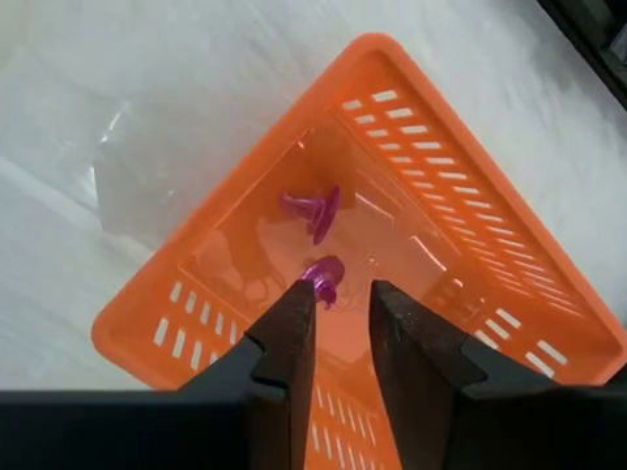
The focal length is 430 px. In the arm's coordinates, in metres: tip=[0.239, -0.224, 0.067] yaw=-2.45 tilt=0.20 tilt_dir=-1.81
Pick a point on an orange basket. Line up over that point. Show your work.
Orange basket: at (439, 233)
Going straight down, the gripper lands at: (309, 239)
Error right in the image: about 0.058 m
Error up in the image: about 0.000 m
Image right, in the arm's axes = (cos(yaw), sin(yaw)) = (cos(-2.45), sin(-2.45)) = (-0.770, -0.638)
Image up, in the arm's axes = (-sin(yaw), cos(yaw)) = (0.638, -0.770)
Move = error right * image right + error up * image up = 0.058 * (-0.770, -0.638) + 0.000 * (0.638, -0.770) = (-0.045, -0.037) m
Goal = tip + move = (0.239, -0.224) + (-0.045, -0.037) = (0.194, -0.261) m
Length of the move = sqrt((-0.045)^2 + (-0.037)^2) = 0.058 m
Lined up to begin with (within 0.02 m)? 0.058 >= 0.02, so no
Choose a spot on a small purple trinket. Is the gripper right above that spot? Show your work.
Small purple trinket: at (327, 272)
Going straight down, the gripper lands at: (309, 239)
Error right in the image: about 0.007 m
Error up in the image: about -0.015 m
Image right, in the arm's axes = (cos(yaw), sin(yaw)) = (cos(-2.45), sin(-2.45)) = (-0.770, -0.638)
Image up, in the arm's axes = (-sin(yaw), cos(yaw)) = (0.638, -0.770)
Move = error right * image right + error up * image up = 0.007 * (-0.770, -0.638) + (-0.015) * (0.638, -0.770) = (-0.015, 0.007) m
Goal = tip + move = (0.239, -0.224) + (-0.015, 0.007) = (0.224, -0.217) m
Length of the move = sqrt((-0.015)^2 + 0.007^2) = 0.017 m
Lined up (within 0.02 m)? 0.017 < 0.02, so yes
